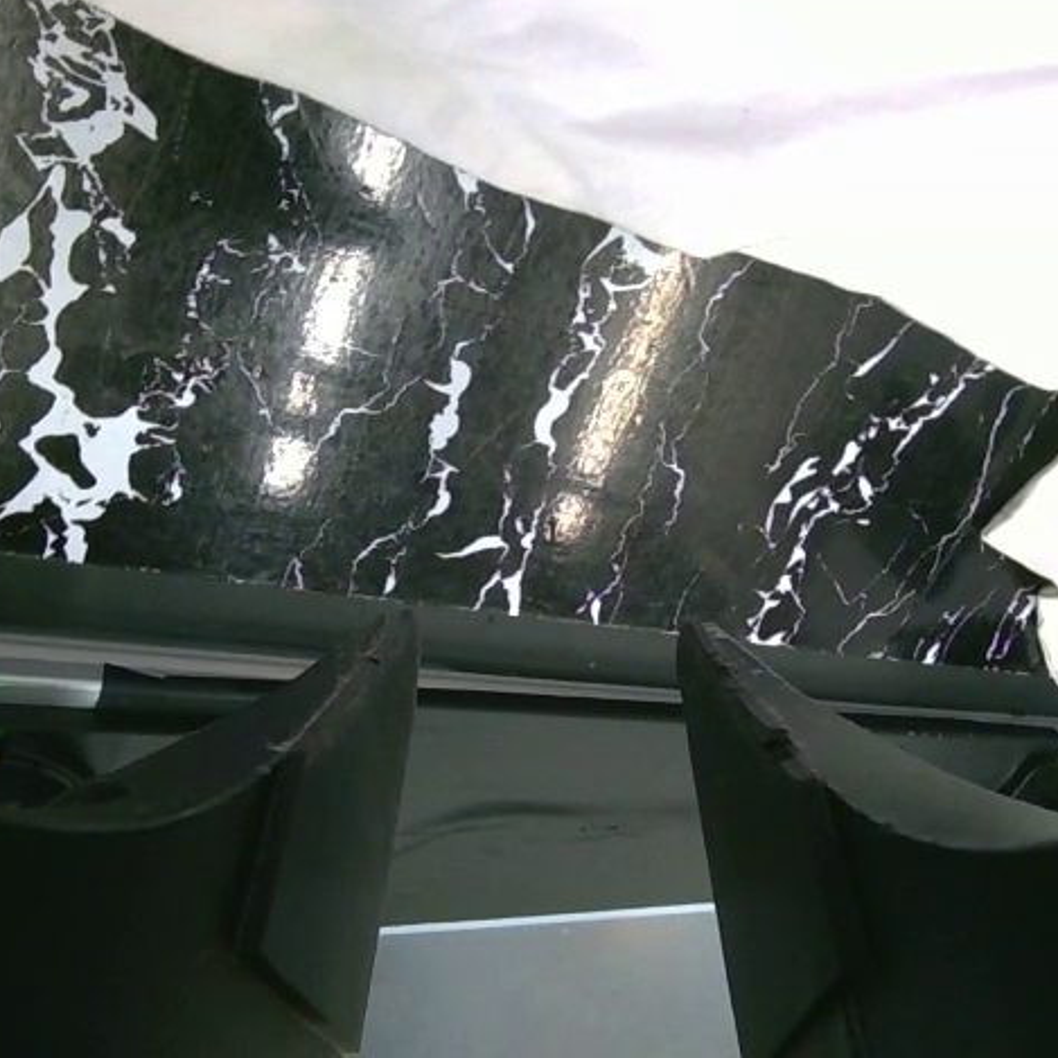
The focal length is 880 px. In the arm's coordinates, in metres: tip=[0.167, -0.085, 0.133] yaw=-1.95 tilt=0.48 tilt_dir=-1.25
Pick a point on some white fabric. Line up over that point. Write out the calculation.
White fabric: pixel (1020, 156)
Spot straight below the gripper: (389, 368)
Error right in the picture ≈ 0.203 m
Error up in the picture ≈ 0.050 m
Picture right, in the arm's axes = (cos(yaw), sin(yaw)) = (cos(-1.95), sin(-1.95)) = (-0.370, -0.929)
Picture up, in the arm's axes = (-sin(yaw), cos(yaw)) = (0.929, -0.370)
Move = error right · picture right + error up · picture up = 0.203 · (-0.370, -0.929) + 0.050 · (0.929, -0.370) = (-0.029, -0.207) m
Goal = tip + move = (0.167, -0.085) + (-0.029, -0.207) = (0.138, -0.292) m
Length of the move = √((-0.029)² + (-0.207)²) = 0.209 m
Lined up already (within 0.02 m)? 0.209 ≥ 0.02, so no
